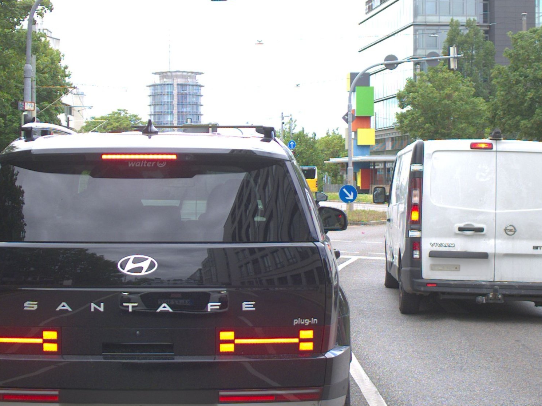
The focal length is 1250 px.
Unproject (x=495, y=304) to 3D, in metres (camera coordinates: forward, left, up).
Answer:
(12.97, -2.32, -1.04)

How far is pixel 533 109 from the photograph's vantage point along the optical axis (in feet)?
220

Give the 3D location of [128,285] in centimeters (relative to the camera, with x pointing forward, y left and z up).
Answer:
(508, 58, -33)

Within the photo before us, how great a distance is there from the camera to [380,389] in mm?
9032

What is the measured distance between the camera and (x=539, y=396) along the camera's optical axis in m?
8.79

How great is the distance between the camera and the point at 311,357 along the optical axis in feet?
17.4

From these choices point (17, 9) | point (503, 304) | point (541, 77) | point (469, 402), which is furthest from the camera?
point (541, 77)

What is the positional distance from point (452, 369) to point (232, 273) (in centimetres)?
499

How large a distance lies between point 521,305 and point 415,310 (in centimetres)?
120

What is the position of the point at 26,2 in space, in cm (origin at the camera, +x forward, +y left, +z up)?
(4893, 963, 787)

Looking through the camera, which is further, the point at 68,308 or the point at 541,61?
the point at 541,61

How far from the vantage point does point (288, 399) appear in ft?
17.0

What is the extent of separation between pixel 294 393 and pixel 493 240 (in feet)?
26.6

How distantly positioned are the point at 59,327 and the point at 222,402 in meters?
0.74

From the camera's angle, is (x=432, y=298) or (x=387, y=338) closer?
(x=387, y=338)

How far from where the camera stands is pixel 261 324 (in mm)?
5219

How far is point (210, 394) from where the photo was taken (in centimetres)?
520

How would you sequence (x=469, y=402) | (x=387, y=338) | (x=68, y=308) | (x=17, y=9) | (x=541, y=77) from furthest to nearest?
(x=541, y=77) → (x=17, y=9) → (x=387, y=338) → (x=469, y=402) → (x=68, y=308)

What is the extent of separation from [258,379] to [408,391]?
4.07 meters

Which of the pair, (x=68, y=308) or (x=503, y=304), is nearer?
(x=68, y=308)

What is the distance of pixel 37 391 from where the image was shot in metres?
5.21

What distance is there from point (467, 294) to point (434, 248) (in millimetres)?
589

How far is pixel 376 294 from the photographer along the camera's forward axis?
1642 cm
